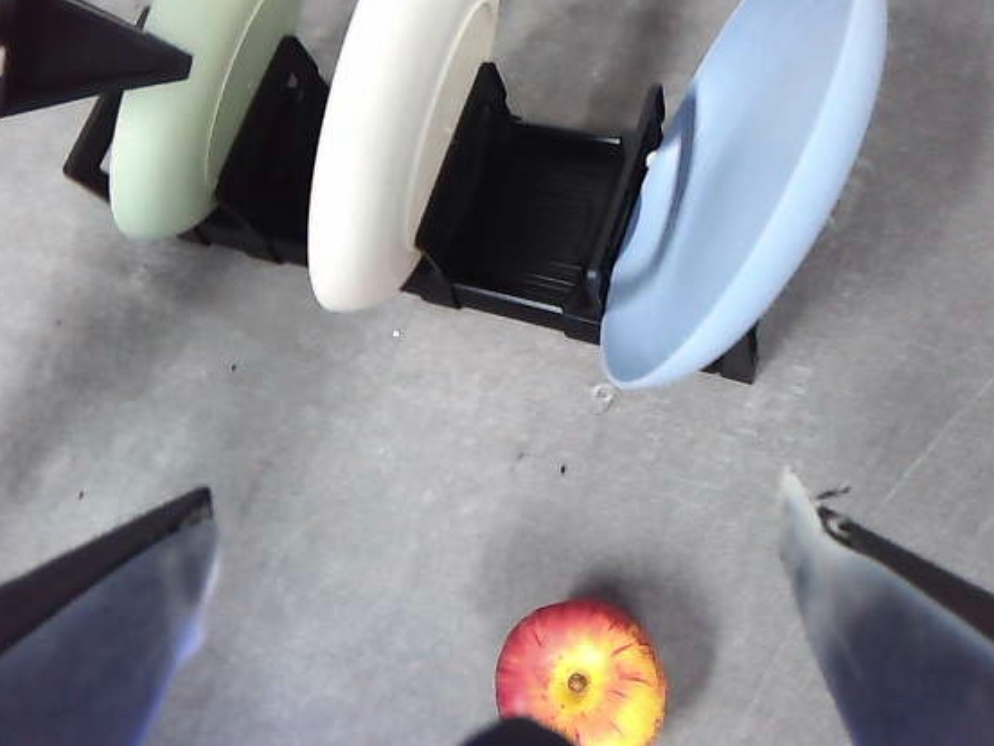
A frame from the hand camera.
### In the gripper's camera frame: up or down to point at the apple @ (581, 683)?
down

### Which way is the apple @ (581, 683) from the fingertips, left or right, and how far, in centimetres?
right by 3.0cm

### Advance the TCP 30cm along its approach direction: would it remain short of the apple @ (581, 683)?
no

